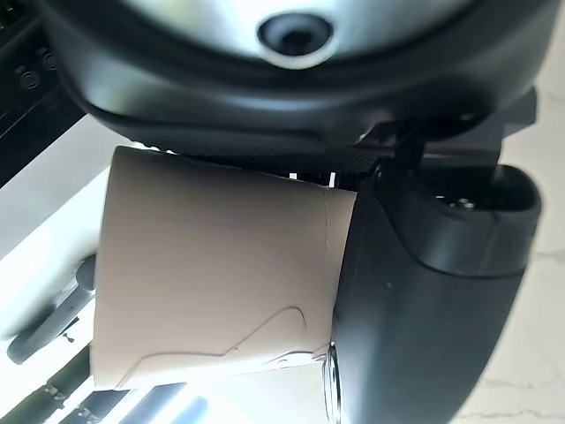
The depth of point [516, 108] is 5 centimetres.
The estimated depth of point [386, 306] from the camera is 6 centimetres.
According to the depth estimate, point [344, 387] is 8 centimetres from the camera.
